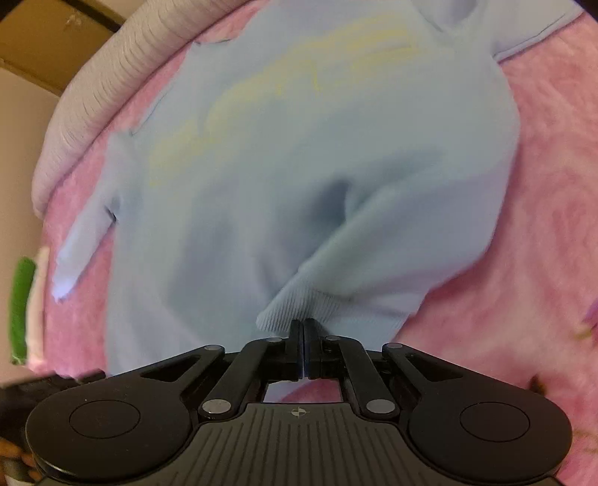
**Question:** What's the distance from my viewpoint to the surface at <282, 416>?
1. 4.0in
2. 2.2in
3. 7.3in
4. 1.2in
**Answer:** 2. 2.2in

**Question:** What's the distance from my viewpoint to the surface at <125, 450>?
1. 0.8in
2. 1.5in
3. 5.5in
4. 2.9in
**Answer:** 2. 1.5in

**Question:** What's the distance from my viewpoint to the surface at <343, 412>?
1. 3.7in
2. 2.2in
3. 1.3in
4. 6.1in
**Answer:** 2. 2.2in

